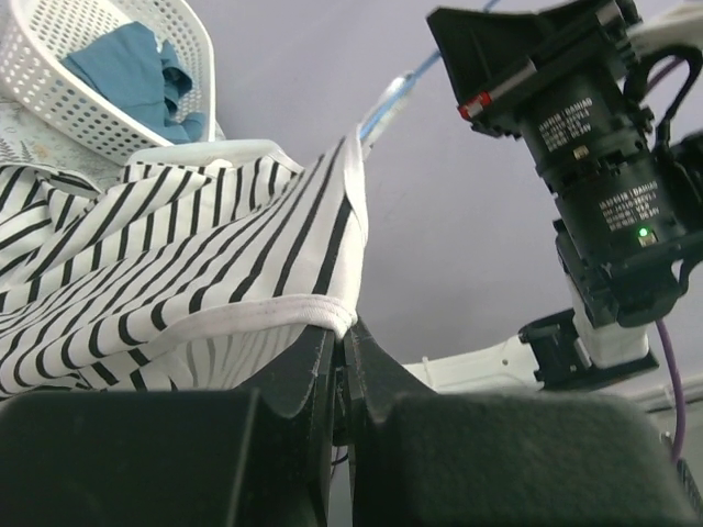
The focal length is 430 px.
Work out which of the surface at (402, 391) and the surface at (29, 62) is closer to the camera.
the surface at (402, 391)
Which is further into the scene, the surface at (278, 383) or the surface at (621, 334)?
the surface at (621, 334)
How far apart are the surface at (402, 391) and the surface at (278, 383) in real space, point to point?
about 0.9 inches
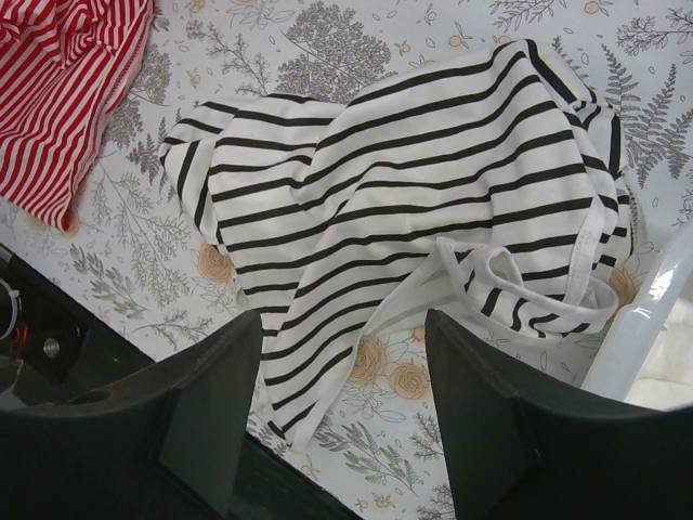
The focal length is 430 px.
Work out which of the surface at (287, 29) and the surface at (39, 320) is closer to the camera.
the surface at (287, 29)
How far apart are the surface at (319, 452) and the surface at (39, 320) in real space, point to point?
about 12.3 inches
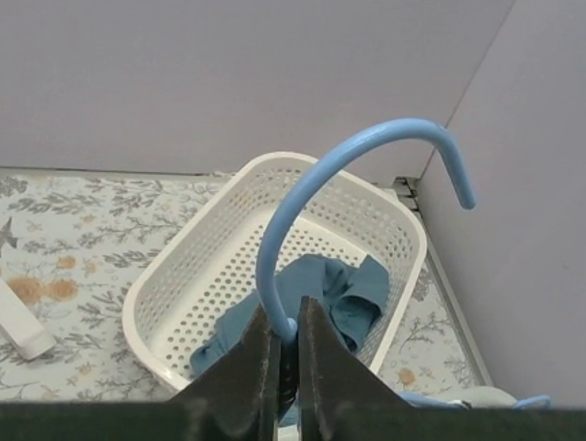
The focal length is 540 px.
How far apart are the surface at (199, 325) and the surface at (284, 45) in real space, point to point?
about 13.7 inches
